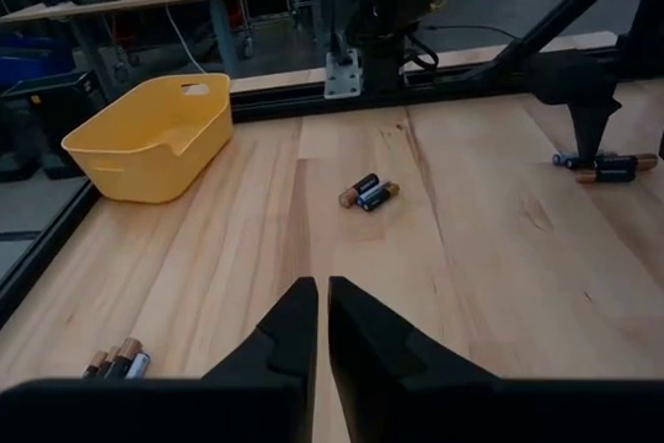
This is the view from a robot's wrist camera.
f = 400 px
Input: Is the yellow tray @ column 133, row 133 wider than what fits between fingers that open to 54 centimeters?
a. Yes b. No
Output: b. No
Input: If the thick black-and-copper battery @ column 133, row 346 were slid to the yellow tray @ column 133, row 133, which way would it move in the image, down or up?
a. down b. up
Output: b. up
Input: Okay, so there's the thick black-and-copper battery @ column 133, row 346. Is the yellow tray @ column 133, row 133 closer to the camera than that, or farther?
a. closer b. farther
Output: b. farther
